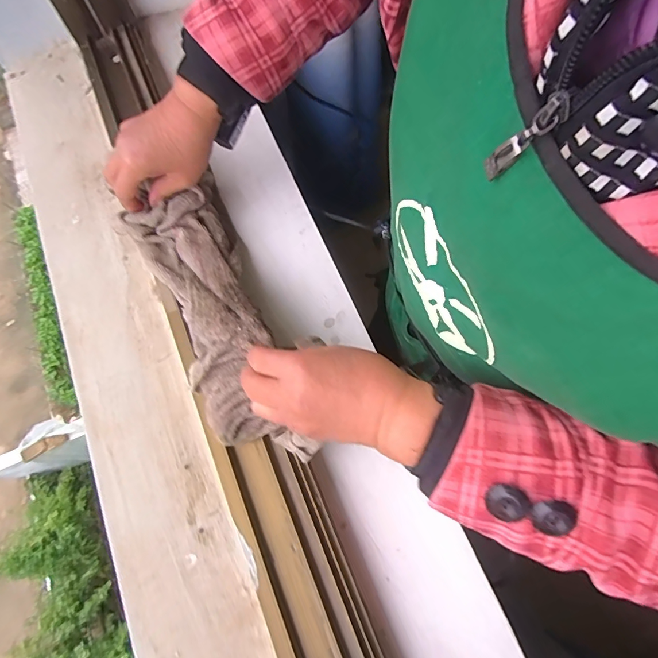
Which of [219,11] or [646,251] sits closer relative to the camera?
[646,251]

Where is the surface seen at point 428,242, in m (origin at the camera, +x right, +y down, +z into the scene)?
(0.055, -0.048, 0.229)

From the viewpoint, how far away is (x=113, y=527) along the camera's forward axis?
36.6cm

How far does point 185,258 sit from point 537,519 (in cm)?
35.6

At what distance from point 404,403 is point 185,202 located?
29.8 cm

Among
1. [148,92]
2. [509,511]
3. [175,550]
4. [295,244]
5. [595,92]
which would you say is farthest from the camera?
[148,92]

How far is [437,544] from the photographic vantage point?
35.9cm

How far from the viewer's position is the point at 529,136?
0.472ft

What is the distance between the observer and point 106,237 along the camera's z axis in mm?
454

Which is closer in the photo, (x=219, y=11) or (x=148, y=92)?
(x=219, y=11)

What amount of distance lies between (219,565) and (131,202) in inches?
13.53

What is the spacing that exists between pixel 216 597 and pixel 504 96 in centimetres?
40.0

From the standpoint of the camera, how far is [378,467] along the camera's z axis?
0.379 m

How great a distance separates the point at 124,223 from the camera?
1.321ft

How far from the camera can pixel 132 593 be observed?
346mm

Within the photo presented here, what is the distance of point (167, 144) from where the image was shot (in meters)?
0.360

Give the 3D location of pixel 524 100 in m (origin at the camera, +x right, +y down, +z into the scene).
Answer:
(0.069, -0.081, 0.147)

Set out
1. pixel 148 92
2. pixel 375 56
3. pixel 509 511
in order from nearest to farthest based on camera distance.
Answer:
pixel 509 511 < pixel 148 92 < pixel 375 56

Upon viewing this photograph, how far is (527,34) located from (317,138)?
767 mm

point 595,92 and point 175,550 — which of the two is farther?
point 175,550

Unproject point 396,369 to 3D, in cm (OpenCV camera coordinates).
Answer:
(4.7, 2.8, 29.0)

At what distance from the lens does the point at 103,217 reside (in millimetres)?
469

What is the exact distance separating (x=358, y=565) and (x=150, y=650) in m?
0.180
